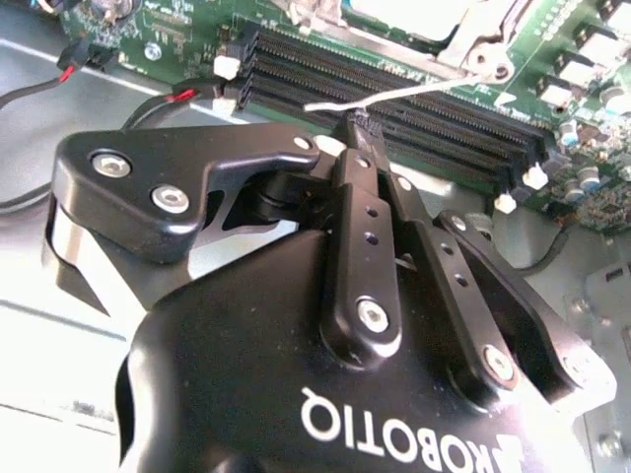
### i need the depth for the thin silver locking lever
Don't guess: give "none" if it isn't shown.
6.5 inches

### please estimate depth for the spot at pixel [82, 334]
5.1 inches

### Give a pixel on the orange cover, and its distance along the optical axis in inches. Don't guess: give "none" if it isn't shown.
none

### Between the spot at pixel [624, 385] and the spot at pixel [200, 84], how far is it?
8.6 inches

